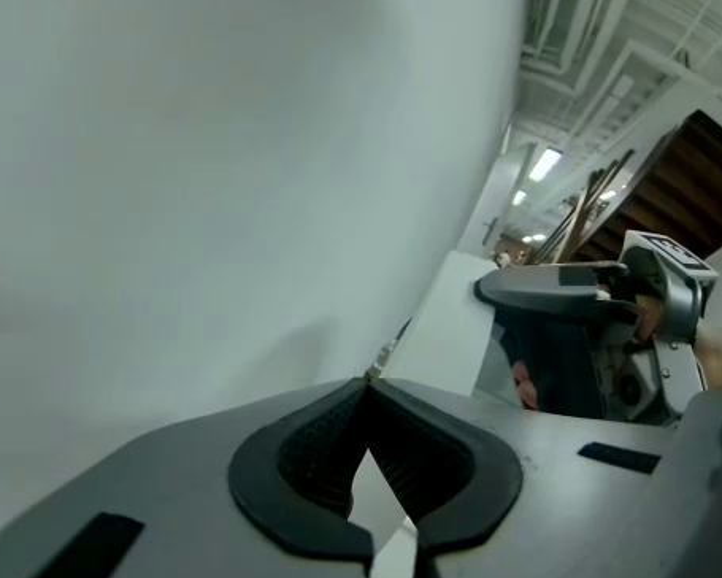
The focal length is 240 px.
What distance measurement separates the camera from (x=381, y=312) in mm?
926

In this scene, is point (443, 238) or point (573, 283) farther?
point (443, 238)

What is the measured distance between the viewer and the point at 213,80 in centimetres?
12.1

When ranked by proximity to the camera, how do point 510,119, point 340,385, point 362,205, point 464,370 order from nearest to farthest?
point 340,385
point 464,370
point 362,205
point 510,119

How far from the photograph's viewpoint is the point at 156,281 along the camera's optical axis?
0.571ft

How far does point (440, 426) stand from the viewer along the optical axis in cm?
7.5

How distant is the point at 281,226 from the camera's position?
272 mm

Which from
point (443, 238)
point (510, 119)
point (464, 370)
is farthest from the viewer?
point (510, 119)

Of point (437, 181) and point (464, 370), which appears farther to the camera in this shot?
point (437, 181)

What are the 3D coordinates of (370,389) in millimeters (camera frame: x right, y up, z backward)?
(4, -46, -106)

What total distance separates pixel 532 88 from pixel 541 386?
268.6cm

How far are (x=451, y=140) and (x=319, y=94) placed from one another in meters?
0.59

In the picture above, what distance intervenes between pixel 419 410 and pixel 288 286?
29.4 centimetres

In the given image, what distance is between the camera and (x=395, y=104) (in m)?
0.31

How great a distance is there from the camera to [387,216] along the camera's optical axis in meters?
0.52

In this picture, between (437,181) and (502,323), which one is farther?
(437,181)

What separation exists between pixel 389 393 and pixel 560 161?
146.20 inches

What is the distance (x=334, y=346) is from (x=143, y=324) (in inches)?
20.04

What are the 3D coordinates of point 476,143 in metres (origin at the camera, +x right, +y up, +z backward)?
(0.548, 0.673, -0.941)

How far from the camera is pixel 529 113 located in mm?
1788

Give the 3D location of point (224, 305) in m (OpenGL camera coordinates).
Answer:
(-0.157, -0.022, -0.258)

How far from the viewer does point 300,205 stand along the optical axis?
0.913 feet

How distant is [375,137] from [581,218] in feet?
10.91
